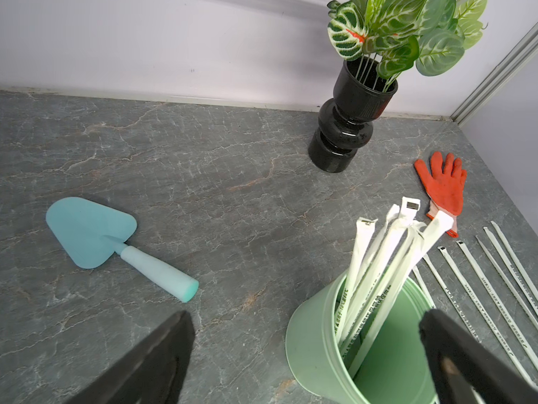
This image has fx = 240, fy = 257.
Query: After a horizontal mirror of the image, is the mint-green cup at pixel (392, 379) found to the right or left of the pale blue handle at pixel (160, 272)?
(a) left
(b) right
Result: a
Query: Tracing a straight line with your finger from the teal trowel at pixel (92, 229) toward the mint-green cup at pixel (392, 379), do you move left or right?
(a) left
(b) right
Result: b
Query: Say the pale blue handle at pixel (160, 272) is blown rightward. Does it drift toward the edge or the middle of the image?
(a) the edge
(b) the middle
Result: b
Query: In an image editor, if I drag the gripper horizontally until it overlaps the teal trowel at pixel (92, 229), which direction, left or right, do I drag?
(a) right
(b) left
Result: b
